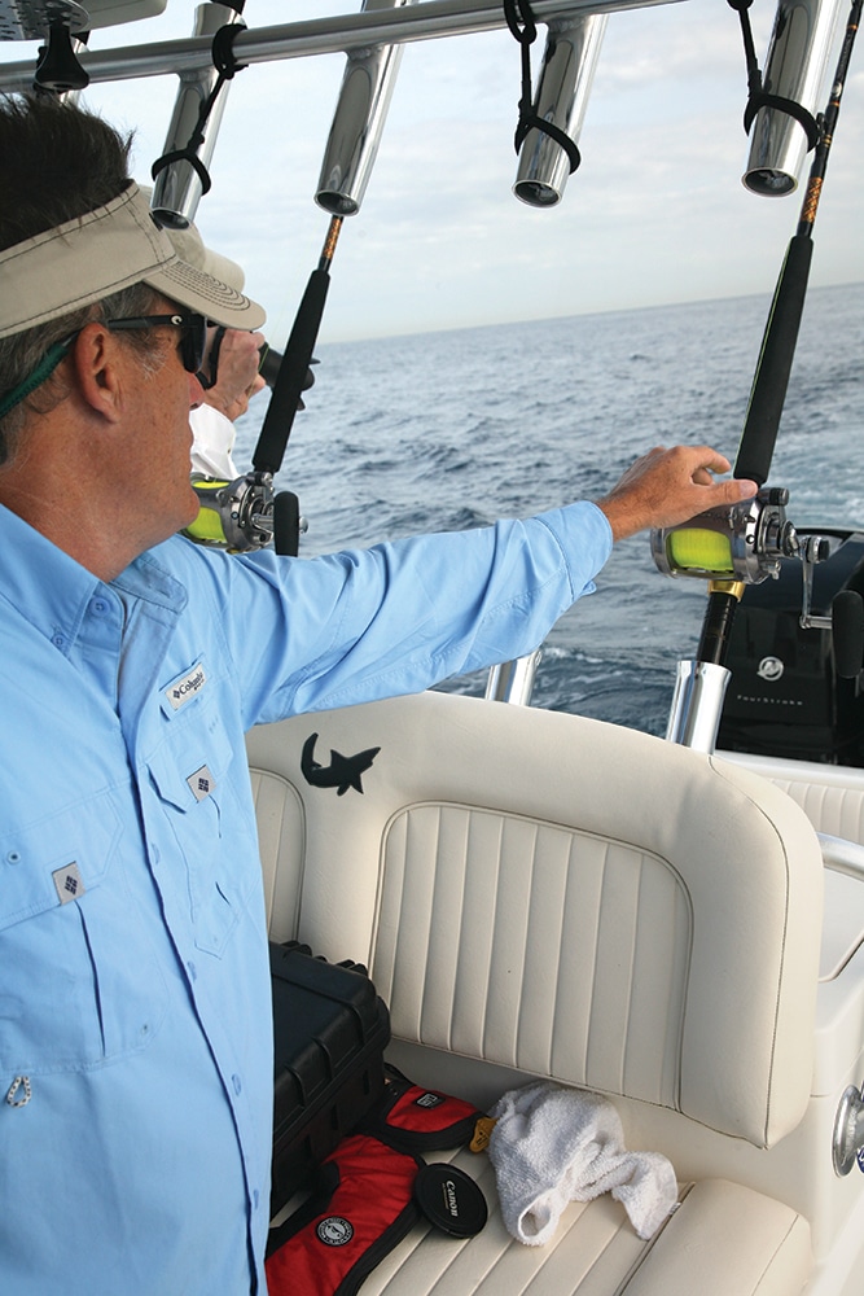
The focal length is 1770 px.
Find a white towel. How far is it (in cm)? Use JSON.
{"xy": [570, 1161], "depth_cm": 187.5}
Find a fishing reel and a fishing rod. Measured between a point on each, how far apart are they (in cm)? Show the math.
Fishing reel: pixel (731, 541), depth ≈ 172.2 cm
Fishing rod: pixel (292, 395), depth ≈ 223.5 cm
Offset in the image plane ≈ 51.3 cm
Depth offset = 223.5 - 172.2 = 51.3 cm
Total distance = √(offset in the image plane² + depth offset²) = √(51.3² + 51.3²) = 72.5 cm
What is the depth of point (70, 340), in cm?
137.1
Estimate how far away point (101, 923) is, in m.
1.34
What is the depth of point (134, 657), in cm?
143.4
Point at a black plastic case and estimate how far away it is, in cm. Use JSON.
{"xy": [321, 1060], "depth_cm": 188.7}
